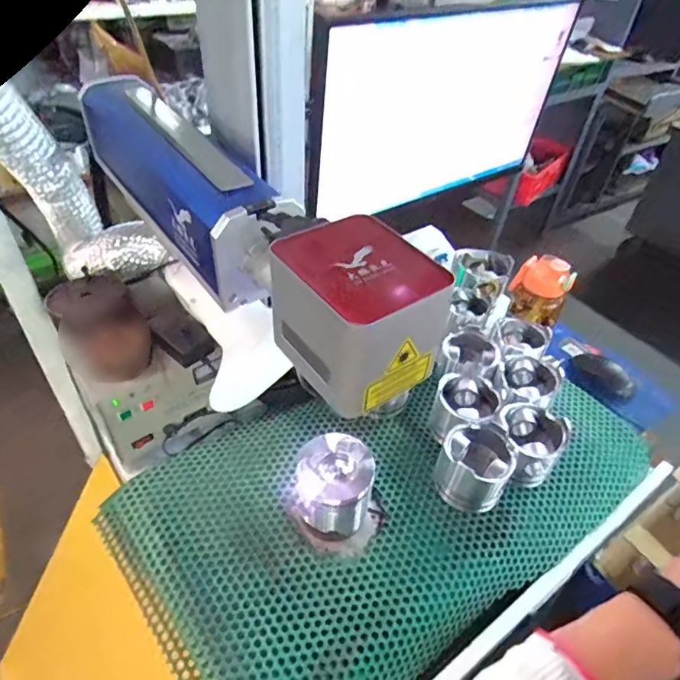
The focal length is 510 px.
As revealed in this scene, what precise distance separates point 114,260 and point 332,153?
3.135ft

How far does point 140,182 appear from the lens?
62.1 cm

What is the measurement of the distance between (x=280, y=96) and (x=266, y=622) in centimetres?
59.5

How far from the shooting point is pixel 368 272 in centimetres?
37.8

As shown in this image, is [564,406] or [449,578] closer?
[449,578]

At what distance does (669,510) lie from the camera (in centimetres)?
118.3

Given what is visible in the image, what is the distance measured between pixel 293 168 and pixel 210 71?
0.149 m

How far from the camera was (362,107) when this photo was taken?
136.5cm

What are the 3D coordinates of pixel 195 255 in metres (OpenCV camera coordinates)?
(-0.152, -0.089, 0.536)

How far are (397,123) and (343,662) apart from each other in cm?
122.1

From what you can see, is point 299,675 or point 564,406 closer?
point 299,675

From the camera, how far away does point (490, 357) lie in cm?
83.2

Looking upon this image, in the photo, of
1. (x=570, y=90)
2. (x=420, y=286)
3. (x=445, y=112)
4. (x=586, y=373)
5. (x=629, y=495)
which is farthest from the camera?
(x=570, y=90)

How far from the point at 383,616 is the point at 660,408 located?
0.634m

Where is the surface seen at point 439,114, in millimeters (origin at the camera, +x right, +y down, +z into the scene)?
(239, -538, 1213)

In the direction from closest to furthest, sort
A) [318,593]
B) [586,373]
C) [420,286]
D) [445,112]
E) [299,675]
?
[420,286] → [299,675] → [318,593] → [586,373] → [445,112]

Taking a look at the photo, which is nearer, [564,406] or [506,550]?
[506,550]

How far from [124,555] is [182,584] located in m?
0.092

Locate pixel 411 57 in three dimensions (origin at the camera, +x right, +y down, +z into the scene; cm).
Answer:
(15.8, -62.4, 112.1)

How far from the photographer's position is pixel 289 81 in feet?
1.890

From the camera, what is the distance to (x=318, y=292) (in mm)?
352

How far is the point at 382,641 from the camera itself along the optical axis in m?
0.565

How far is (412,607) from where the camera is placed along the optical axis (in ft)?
1.935
